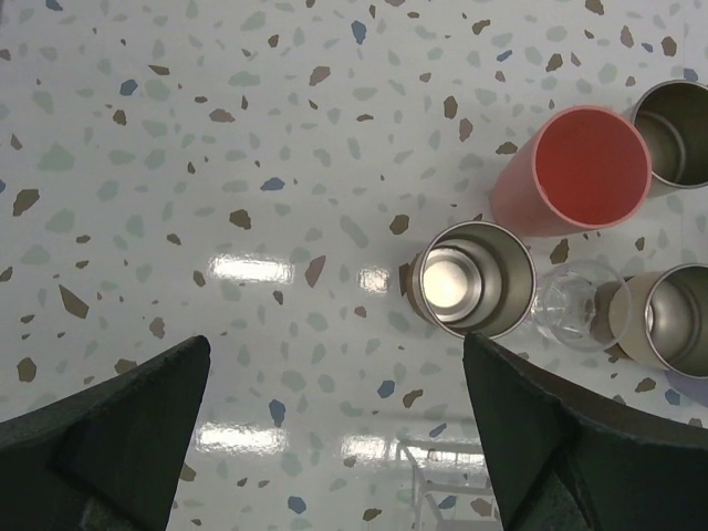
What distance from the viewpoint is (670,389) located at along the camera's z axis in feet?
1.19

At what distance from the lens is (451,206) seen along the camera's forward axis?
36.4 cm

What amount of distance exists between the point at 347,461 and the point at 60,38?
1.379 feet

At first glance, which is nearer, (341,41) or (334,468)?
(334,468)

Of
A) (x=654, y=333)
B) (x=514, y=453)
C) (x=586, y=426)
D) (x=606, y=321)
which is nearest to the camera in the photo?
(x=586, y=426)

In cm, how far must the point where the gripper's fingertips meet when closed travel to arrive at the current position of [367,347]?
20.6

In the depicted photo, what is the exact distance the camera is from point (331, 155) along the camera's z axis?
0.36 m

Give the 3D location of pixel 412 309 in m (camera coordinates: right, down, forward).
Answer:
(0.042, 0.033, 0.356)

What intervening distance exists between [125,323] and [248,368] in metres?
0.10

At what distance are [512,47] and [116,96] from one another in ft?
1.12

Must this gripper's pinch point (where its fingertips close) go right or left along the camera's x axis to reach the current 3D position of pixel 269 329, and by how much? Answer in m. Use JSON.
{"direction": "left", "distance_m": 0.065}

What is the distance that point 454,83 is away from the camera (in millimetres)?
373

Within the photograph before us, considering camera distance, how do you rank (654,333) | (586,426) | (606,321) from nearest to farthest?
(586,426)
(606,321)
(654,333)

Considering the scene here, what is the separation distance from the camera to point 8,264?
337mm

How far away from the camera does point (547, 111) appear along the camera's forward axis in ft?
1.24

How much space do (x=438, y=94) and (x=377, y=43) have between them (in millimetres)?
69

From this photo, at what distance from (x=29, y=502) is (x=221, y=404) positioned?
289 millimetres

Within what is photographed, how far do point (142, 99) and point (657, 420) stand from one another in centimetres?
40.1

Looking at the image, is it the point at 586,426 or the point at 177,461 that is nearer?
the point at 586,426

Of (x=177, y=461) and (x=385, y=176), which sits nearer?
(x=177, y=461)

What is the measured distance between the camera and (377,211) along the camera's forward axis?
36.0cm

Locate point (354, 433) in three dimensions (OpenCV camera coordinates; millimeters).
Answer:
(-5, 131, 344)

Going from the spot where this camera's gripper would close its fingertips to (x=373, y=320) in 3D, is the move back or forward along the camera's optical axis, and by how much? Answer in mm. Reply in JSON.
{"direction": "forward", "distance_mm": 204}

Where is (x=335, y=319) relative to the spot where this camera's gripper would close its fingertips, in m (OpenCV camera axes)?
(-0.012, 0.016, 0.202)

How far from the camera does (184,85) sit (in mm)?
358

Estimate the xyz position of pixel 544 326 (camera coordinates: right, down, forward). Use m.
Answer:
(0.153, 0.048, 0.358)

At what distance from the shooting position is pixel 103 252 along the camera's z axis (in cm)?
34.3
